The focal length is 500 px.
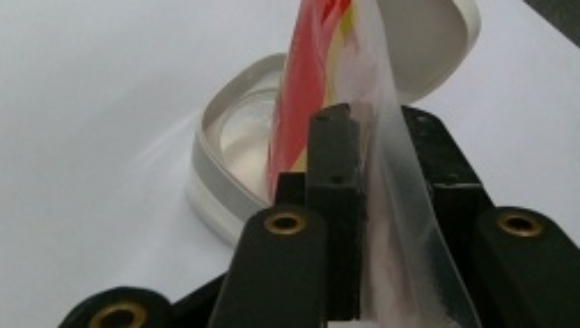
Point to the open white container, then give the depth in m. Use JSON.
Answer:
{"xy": [230, 145], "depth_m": 0.241}

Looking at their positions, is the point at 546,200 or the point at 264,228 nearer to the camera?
the point at 264,228

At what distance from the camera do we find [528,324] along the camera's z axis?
2.27 inches

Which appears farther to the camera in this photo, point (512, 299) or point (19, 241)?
point (19, 241)

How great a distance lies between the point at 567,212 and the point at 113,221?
1.078 ft

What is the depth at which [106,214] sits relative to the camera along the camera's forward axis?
300mm

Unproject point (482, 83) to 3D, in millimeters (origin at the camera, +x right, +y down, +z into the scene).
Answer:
(159, -66, 397)

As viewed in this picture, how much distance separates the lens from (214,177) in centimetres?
23.1

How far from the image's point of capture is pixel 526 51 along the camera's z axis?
0.418 metres

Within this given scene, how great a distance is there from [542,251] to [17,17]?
1.163ft

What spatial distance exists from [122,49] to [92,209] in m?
0.111

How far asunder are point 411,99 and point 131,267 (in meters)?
0.183

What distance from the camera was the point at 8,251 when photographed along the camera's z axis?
282 millimetres

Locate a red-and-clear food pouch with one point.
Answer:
(328, 37)

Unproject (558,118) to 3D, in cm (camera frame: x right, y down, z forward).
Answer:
(22.6, -3.9, 40.3)

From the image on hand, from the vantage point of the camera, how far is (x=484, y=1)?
1.398 ft

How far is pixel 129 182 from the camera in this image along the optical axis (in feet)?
1.015

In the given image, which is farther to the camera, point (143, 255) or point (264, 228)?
point (143, 255)

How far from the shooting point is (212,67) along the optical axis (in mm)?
348

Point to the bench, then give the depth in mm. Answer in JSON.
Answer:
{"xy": [8, 95], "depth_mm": 311}
